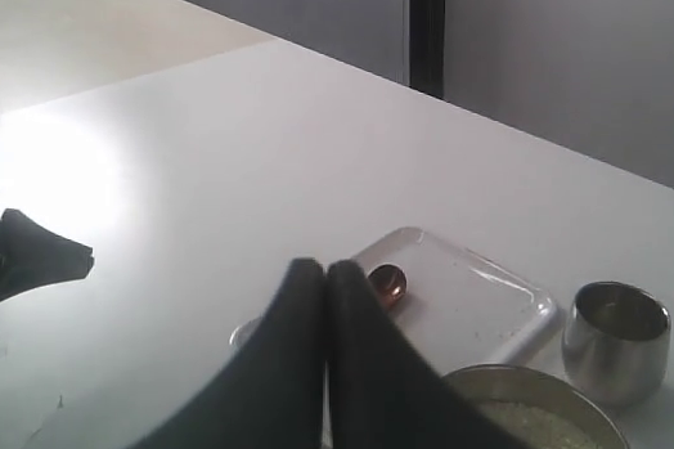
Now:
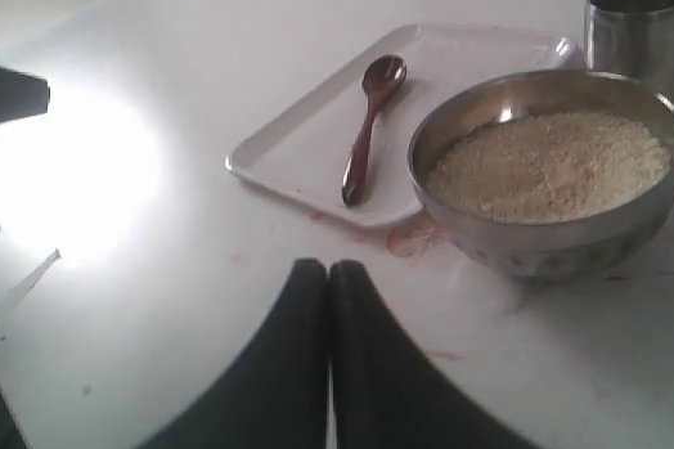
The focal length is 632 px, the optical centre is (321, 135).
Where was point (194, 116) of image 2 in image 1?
[204, 268]
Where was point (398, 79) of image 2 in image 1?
[396, 294]
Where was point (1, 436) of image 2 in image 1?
out of view
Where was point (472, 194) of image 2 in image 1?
out of view
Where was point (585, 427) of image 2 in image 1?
out of view
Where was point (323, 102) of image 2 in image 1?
hidden
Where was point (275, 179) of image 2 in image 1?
hidden
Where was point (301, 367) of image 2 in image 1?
on the gripper
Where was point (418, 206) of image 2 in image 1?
out of view
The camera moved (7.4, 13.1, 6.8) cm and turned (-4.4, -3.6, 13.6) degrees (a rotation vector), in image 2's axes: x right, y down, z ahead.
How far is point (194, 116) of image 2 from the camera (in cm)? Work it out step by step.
In image 1: (204, 268)
Lens distortion: small
With the camera's turn undone = (204, 268) rotated by (4.4, 3.6, -13.6) degrees = (274, 236)
Shift in y = 236 - 116 = 120 px
Pixels from centre = 236 - 135 = 101 px
Depth = (focal length · move down - pixels from centre · move ahead) / shift = (632 · 13.1 - 101 · 6.8) / 120 = (8279.2 - 686.8) / 120 = 7592.4 / 120 = 63.3 cm
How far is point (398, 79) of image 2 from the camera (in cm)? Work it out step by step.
In image 1: (396, 294)
Lens distortion: small
With the camera's turn undone = (396, 294) rotated by (4.4, 3.6, -13.6) degrees = (464, 219)
Shift in y = 219 - 79 = 140 px
Pixels from centre = 219 - 135 = 84 px
Depth = (focal length · move down - pixels from centre · move ahead) / shift = (632 · 13.1 - 84 · 6.8) / 140 = (8279.2 - 571.2) / 140 = 7708 / 140 = 55.1 cm
